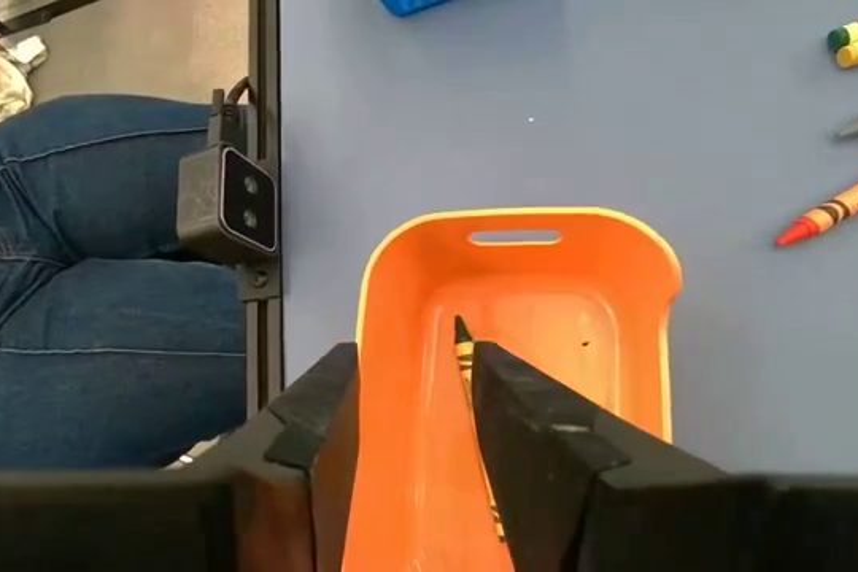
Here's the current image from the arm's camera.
Input: Reading the image from its left edge, does the yellow-green crayon at 459,342 come later than the yellow crayon at 849,61? Format: JSON
Output: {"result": "no"}
Input: In a horizontally flipped copy of this photo, which side would the yellow-green crayon at 459,342 be on compared with the yellow crayon at 849,61, right or left? Format: JSON
Output: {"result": "right"}
